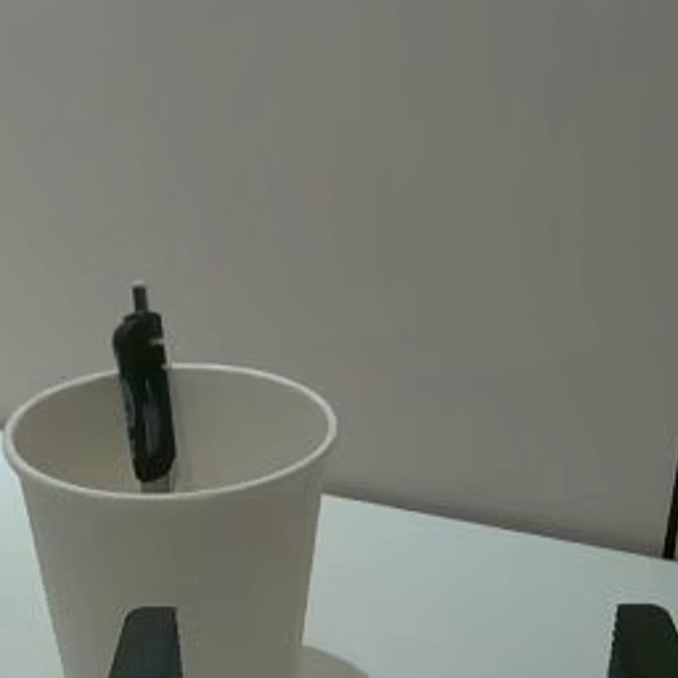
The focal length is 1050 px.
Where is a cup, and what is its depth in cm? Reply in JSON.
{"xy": [215, 549], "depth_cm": 25.2}
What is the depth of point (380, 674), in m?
0.362
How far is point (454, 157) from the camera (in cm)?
41.1
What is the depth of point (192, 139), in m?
0.448
